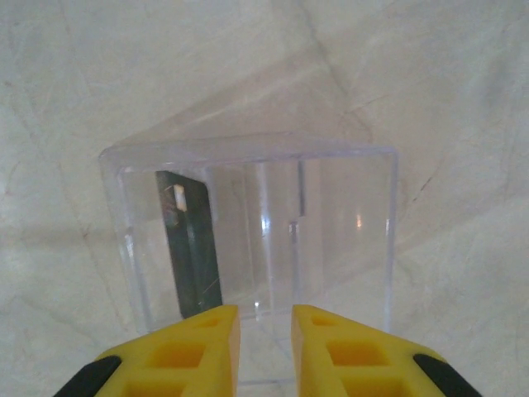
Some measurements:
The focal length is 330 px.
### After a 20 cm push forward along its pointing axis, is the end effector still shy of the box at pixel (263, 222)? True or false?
false

